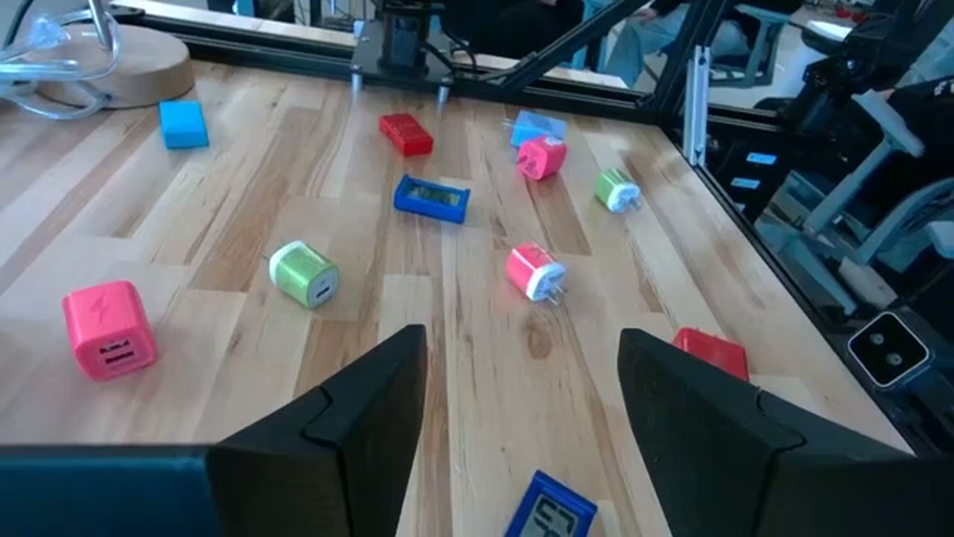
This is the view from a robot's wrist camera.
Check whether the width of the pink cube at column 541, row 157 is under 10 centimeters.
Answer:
yes
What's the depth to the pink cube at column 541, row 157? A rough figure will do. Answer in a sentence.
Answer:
In camera coordinates, the pink cube at column 541, row 157 has a depth of 49 centimeters.
